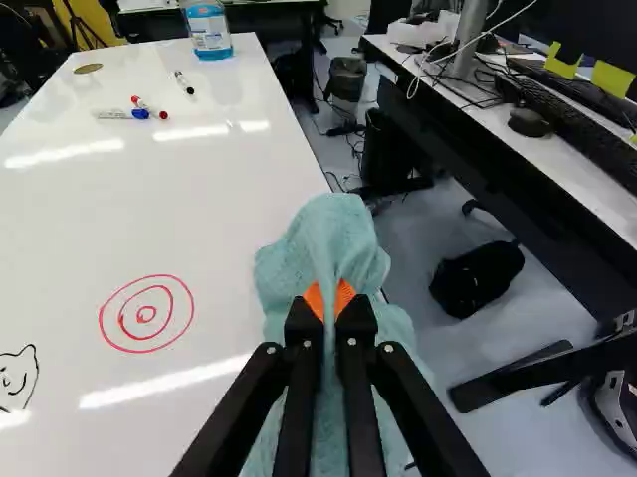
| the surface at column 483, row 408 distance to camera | 86.7 cm |
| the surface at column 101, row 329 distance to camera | 24.0 cm |
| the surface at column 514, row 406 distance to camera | 87.1 cm |
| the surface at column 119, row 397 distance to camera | 20.6 cm |
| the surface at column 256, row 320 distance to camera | 25.2 cm |
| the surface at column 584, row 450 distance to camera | 79.2 cm |
